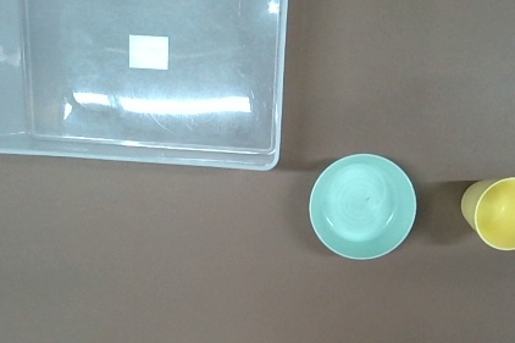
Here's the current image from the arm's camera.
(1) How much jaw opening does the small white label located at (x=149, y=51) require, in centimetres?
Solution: 4.4 centimeters, roughly.
